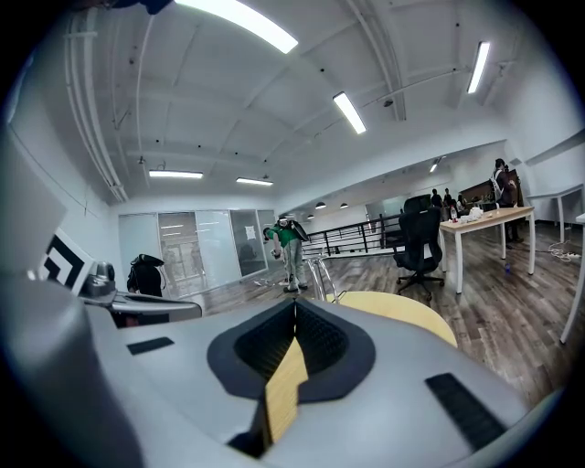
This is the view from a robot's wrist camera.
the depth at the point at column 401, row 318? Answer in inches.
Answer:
12.3
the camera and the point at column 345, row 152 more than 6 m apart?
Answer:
Nope
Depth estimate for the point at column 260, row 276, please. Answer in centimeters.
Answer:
419.6
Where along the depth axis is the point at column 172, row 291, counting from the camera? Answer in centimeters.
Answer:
278.8
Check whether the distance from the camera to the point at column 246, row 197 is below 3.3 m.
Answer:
Nope
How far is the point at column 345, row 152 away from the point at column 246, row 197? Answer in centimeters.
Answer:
372.2
